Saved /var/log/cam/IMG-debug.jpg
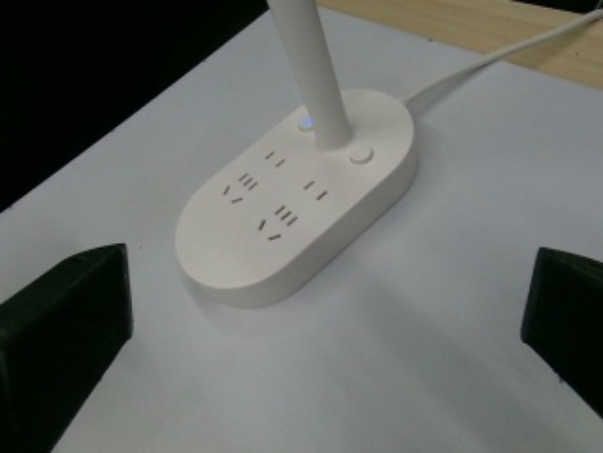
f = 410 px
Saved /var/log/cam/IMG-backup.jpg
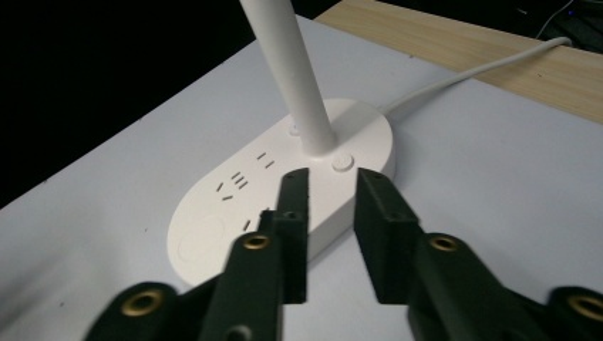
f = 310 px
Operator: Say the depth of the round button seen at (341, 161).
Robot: Depth: 21.0 cm.
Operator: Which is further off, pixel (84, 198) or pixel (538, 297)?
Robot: pixel (84, 198)
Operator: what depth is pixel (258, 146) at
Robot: 24.6 cm or so.
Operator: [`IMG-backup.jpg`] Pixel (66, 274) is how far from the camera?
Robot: Somewhere near 27.3 cm.
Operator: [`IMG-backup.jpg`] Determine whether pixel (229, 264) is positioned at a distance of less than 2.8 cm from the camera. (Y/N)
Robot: N
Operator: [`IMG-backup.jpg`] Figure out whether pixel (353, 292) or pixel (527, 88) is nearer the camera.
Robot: Pixel (353, 292) is closest.
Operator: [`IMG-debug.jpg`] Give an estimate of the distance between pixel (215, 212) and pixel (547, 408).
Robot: Straight line: 20.8 cm.
